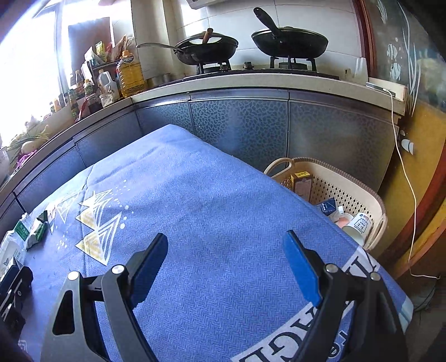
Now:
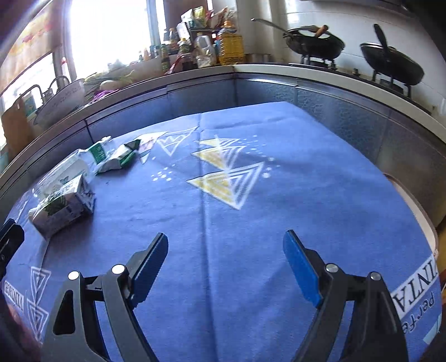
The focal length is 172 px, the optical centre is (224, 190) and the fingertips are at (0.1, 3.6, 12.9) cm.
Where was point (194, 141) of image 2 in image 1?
[78, 203]
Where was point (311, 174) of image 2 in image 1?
[163, 211]
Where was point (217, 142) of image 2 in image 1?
[94, 199]
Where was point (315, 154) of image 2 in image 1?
[170, 185]
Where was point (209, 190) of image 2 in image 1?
[87, 251]
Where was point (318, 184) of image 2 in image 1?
[169, 220]
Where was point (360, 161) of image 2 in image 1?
[230, 172]
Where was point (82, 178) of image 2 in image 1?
[14, 259]
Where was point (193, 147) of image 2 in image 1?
[76, 211]
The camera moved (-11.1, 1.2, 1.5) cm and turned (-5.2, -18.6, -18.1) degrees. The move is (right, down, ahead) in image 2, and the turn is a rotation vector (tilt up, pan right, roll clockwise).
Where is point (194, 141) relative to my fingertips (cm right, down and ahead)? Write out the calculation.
Same point in image 1: (78, 203)
Lens distortion: too large to triangulate
Depth ≈ 26.2 cm
Right of the camera ≈ -4.8 cm
Down from the camera ≈ -7.8 cm
Offset = (right, down, depth) - fingertips = (-4.8, -7.8, 26.2) - (0.1, 3.6, 12.9) = (-4.9, -11.4, 13.3) cm
Is that point where the fingertips would close? no
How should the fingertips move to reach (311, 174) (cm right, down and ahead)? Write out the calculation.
Same point in image 1: (163, 211)
Lens distortion: too large to triangulate
Depth ≈ 18.2 cm
Right of the camera ≈ 10.2 cm
Down from the camera ≈ -1.9 cm
Offset = (right, down, depth) - fingertips = (10.2, -1.9, 18.2) - (0.1, 3.6, 12.9) = (10.1, -5.5, 5.3) cm
Is that point where the fingertips would close? no
